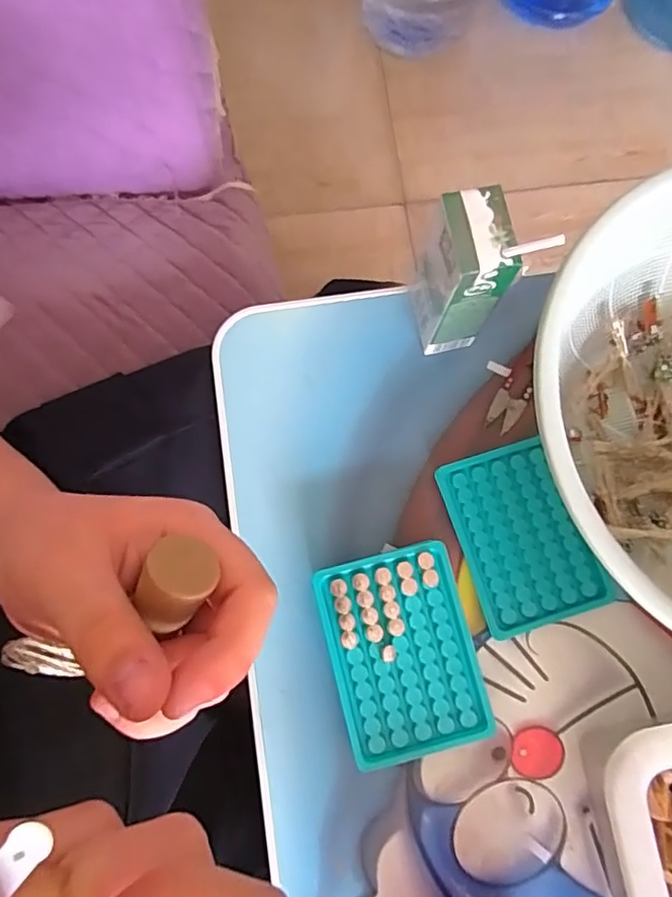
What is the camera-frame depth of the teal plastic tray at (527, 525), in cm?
42.7
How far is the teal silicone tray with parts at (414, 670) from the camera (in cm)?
39.0
